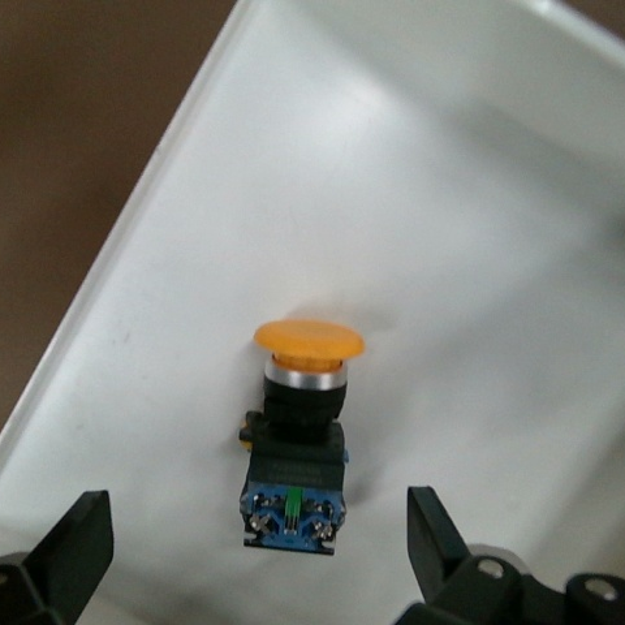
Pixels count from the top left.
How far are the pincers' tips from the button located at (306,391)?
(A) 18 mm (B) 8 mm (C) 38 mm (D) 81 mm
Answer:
C
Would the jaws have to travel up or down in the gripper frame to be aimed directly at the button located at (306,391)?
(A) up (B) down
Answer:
A
